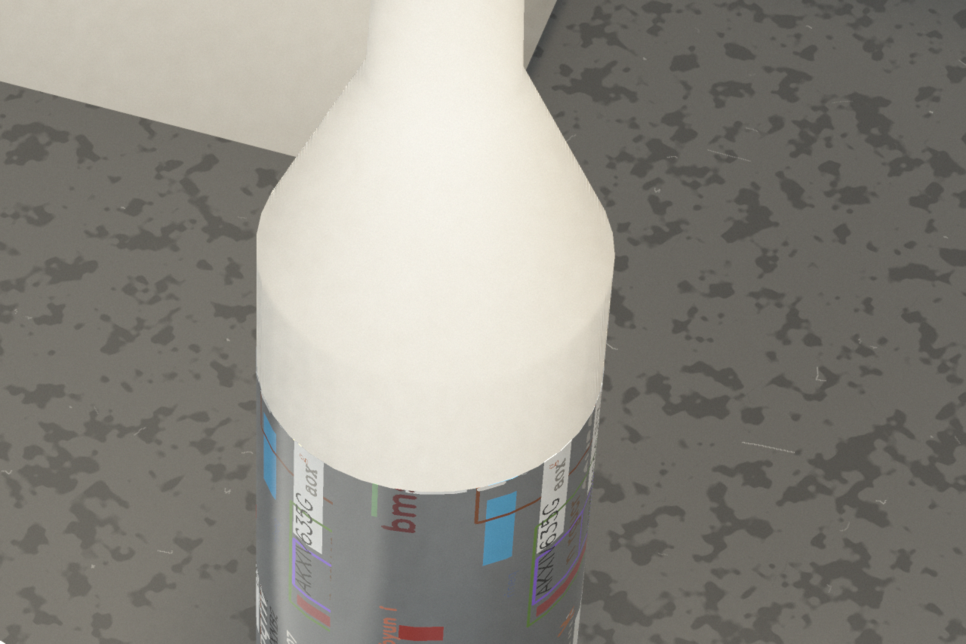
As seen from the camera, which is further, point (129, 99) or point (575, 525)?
point (129, 99)

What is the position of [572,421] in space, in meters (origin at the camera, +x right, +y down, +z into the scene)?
(0.019, 0.021, 0.852)

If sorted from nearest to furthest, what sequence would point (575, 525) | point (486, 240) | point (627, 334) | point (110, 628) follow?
point (486, 240)
point (575, 525)
point (110, 628)
point (627, 334)

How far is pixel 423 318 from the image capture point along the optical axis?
812 millimetres

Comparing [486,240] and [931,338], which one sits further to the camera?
[931,338]

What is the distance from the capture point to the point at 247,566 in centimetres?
102.0

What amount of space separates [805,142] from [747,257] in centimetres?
4.9

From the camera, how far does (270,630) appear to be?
0.915 metres

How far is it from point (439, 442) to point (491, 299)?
3.7 centimetres

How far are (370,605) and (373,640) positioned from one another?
13mm

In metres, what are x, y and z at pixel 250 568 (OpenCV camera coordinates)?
(-0.059, 0.063, 1.020)

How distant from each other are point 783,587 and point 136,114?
24.0 cm

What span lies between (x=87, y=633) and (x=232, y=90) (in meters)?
0.179

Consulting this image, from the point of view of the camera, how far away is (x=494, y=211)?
805 millimetres

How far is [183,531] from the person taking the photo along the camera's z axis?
1.027 metres

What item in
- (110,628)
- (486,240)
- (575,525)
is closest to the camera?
(486,240)

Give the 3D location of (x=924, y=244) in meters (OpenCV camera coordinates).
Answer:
(0.123, -0.021, 1.106)

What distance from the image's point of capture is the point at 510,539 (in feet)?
2.836

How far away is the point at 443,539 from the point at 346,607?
36mm

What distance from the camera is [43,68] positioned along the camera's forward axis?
1.125 metres

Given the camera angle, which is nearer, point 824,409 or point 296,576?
point 296,576

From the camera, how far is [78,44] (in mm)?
1113

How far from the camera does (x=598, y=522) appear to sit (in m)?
1.035
